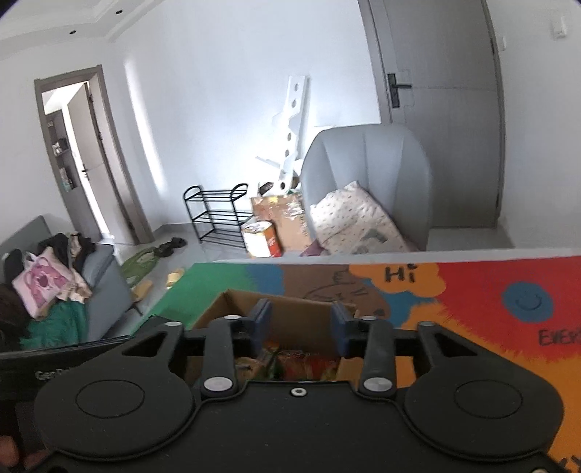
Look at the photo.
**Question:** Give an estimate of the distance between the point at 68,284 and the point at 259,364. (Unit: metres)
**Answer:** 1.56 m.

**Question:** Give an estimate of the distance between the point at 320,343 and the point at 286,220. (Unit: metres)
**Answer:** 1.57 m.

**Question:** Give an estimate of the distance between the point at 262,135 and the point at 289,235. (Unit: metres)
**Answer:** 0.76 m.

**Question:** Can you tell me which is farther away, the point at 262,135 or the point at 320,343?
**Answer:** The point at 262,135.

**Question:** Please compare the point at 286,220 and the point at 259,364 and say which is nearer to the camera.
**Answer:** The point at 259,364.

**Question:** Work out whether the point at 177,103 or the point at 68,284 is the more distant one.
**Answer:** The point at 177,103.

